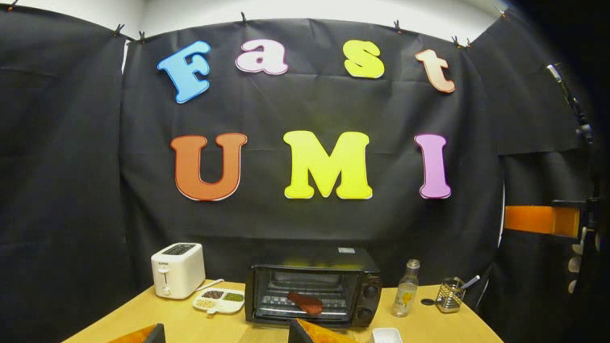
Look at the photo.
- distance camera to the point at (29, 193): 467 millimeters.
- distance camera to the oven at (313, 294): 638 millimeters.
- distance camera to the point at (403, 260): 901 millimeters.
